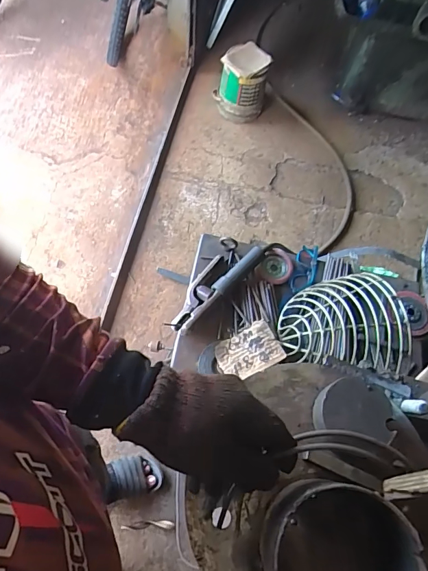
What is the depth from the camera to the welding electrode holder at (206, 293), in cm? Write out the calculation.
Edge pixels: (171, 328), (259, 246)
True span across the view ≈ 24.3 cm
Span in pixels = √((259 - 171)² + (328 - 246)²) = 120 px
Focal length ≈ 400 px
Depth = focal length × true span / span in pixels = 400 × 24.3 / 120 = 81.0 cm
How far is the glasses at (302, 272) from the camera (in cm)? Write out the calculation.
Edge pixels: (307, 246), (295, 293)
True span across the view ≈ 10.3 cm
Span in pixels = √((307 - 295)² + (293 - 246)²) = 49 px
Depth = focal length × true span / span in pixels = 400 × 10.3 / 49 = 84.1 cm
